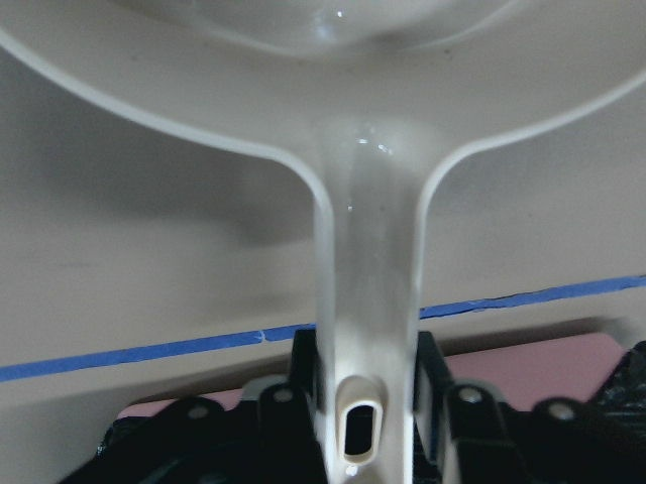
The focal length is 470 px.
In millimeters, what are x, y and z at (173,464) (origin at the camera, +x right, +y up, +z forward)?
(-30, -43, 89)

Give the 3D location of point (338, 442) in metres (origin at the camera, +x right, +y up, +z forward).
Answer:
(0.004, -0.065, 0.151)

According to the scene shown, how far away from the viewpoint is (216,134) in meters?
0.119

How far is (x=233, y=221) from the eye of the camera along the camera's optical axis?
0.622ft

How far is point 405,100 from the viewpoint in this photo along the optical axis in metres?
0.146

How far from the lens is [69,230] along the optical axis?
0.178 meters

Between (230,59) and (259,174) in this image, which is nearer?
(230,59)

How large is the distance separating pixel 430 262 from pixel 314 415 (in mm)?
124

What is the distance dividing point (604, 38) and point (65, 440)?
0.284 meters

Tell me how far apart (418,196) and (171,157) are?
9.2 cm

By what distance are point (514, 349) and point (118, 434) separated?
8.23 inches

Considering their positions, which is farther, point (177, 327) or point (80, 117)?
point (177, 327)

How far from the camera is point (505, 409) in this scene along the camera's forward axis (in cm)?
10.6

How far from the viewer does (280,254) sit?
20.2 centimetres

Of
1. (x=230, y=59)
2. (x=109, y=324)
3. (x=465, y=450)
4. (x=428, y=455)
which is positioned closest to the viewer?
(x=465, y=450)

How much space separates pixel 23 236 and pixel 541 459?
7.23 inches

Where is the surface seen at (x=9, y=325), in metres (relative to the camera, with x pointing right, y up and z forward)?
(-0.132, -0.035, 0.193)

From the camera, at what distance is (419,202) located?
0.451 ft

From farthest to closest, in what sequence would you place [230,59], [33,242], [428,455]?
[33,242] → [230,59] → [428,455]

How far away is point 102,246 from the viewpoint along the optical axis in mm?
184

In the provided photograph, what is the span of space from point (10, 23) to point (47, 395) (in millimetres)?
176

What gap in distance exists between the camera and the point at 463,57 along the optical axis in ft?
0.509

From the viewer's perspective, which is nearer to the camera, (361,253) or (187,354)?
(361,253)
